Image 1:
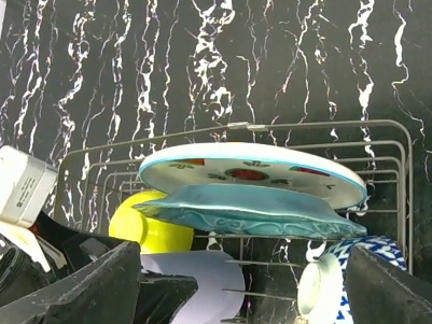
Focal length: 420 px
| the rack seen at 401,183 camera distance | 16.6in |
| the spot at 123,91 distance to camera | 26.3in |
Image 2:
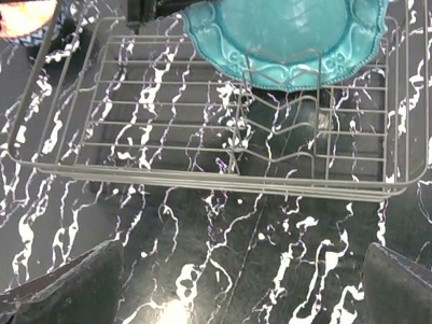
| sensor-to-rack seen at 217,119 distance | 21.2in |
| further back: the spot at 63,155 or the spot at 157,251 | the spot at 63,155 |
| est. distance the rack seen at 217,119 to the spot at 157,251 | 7.1in |
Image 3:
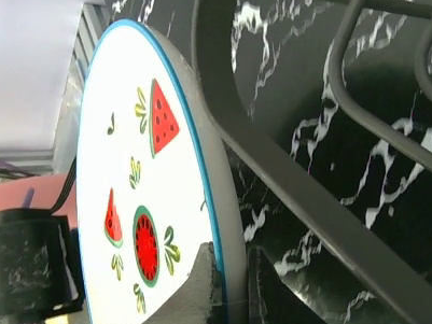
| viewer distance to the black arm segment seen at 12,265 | 12.1in |
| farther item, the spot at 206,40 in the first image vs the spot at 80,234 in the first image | the spot at 206,40 in the first image |
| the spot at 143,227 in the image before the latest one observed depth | 19.6in |
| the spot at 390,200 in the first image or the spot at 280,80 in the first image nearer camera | the spot at 390,200 in the first image |
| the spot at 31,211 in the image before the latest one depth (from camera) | 21.1in |
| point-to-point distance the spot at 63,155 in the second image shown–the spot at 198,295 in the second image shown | 10.2in |
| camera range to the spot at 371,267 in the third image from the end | 4.5in |
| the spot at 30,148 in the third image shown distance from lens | 27.5in |
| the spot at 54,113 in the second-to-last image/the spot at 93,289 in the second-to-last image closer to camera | the spot at 93,289 in the second-to-last image |
